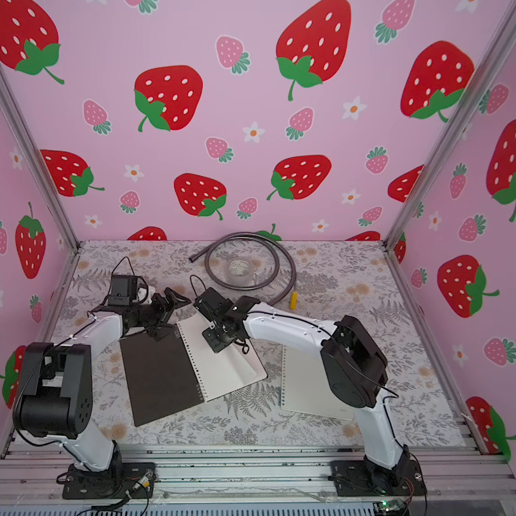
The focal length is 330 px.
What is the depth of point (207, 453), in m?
0.820
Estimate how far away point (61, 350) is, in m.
0.511
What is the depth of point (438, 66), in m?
0.828
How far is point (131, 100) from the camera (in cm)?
89.6
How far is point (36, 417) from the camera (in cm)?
46.6
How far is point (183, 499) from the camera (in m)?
0.734
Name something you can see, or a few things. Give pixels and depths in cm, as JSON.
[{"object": "aluminium rail frame", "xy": [196, 485], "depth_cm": 75.7}, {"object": "clear tape roll", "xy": [239, 270], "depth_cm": 115.7}]
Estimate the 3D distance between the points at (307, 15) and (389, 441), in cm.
91.1
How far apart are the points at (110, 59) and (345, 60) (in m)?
0.578
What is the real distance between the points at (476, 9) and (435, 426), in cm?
97.7
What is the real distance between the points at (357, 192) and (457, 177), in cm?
27.3
